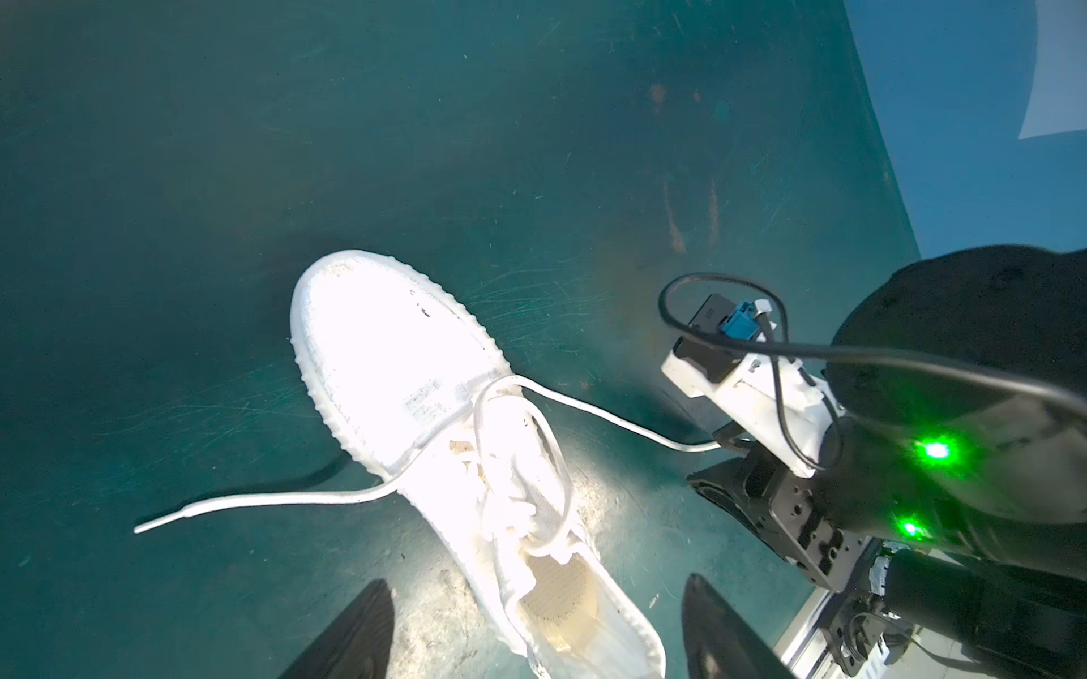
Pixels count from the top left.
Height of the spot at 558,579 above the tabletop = 6.4 cm
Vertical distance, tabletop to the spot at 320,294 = 3.2 cm
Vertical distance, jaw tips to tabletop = 14.2 cm
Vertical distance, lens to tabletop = 22.9 cm
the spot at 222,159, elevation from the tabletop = 0.0 cm
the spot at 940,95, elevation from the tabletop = 3.8 cm
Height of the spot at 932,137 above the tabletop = 2.6 cm
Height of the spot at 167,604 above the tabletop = 0.0 cm
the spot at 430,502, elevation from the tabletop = 4.4 cm
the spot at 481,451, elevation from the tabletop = 4.5 cm
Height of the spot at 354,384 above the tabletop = 3.2 cm
